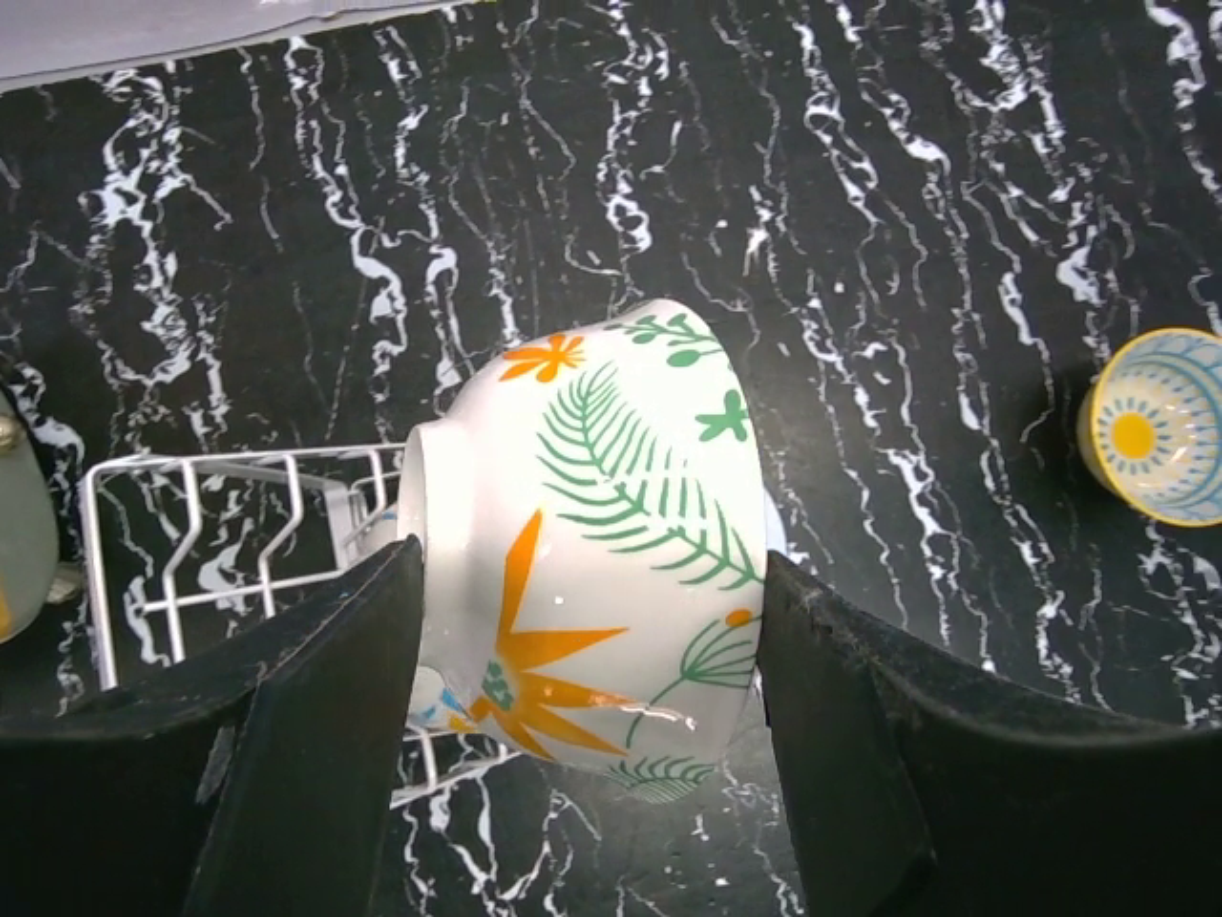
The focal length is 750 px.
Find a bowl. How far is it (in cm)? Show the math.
Pixel: (1152, 411)
Endpoints: (1149, 333), (1149, 514)
Apparent size = 514 - 333 = 181 px
Actual size ~ 11.3 cm
Distance = focal length * actual size / apparent size = 750 * 11.3 / 181 = 46.8 cm
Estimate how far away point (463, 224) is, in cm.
49.4
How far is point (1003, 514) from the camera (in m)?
0.50
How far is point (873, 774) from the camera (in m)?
0.08
